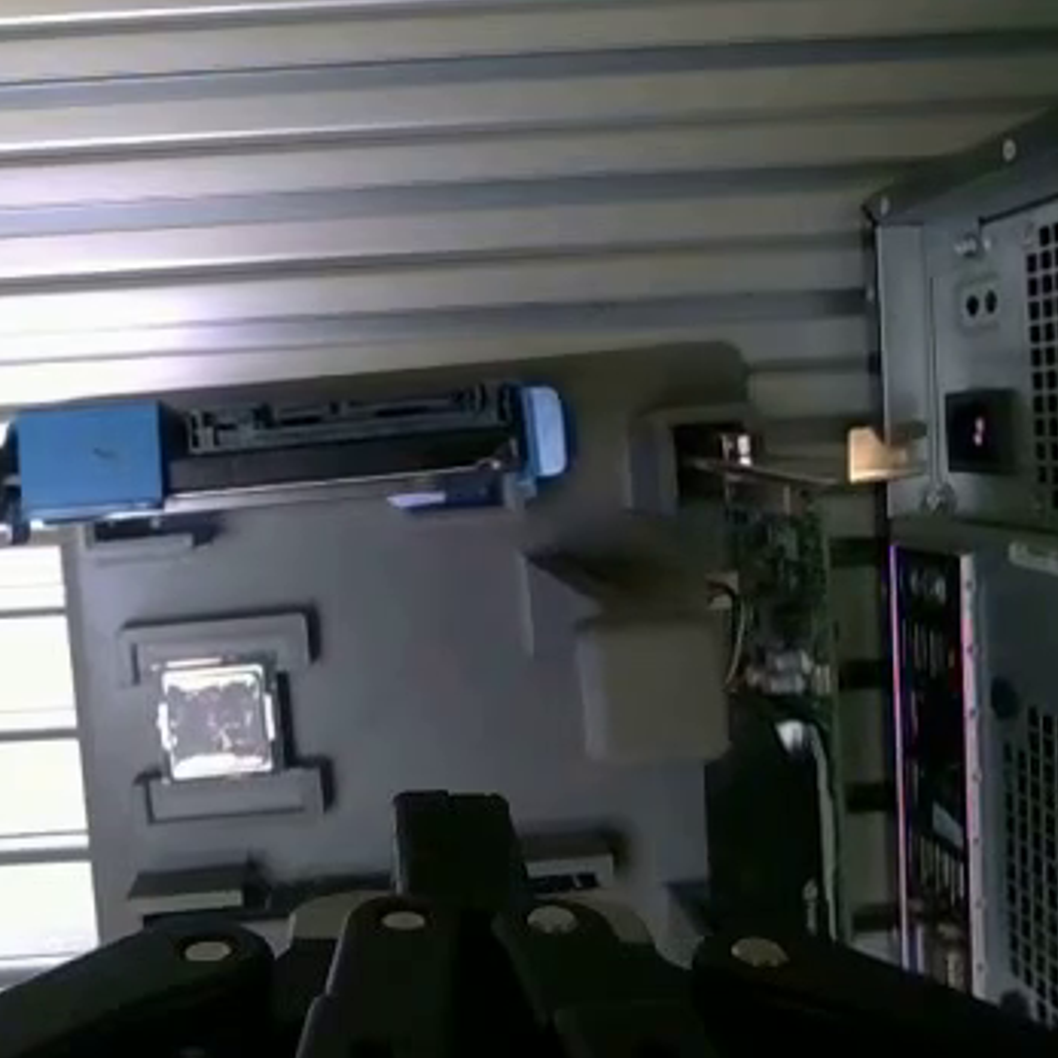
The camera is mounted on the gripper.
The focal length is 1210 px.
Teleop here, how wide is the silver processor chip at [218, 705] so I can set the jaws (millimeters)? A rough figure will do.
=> 35 millimeters
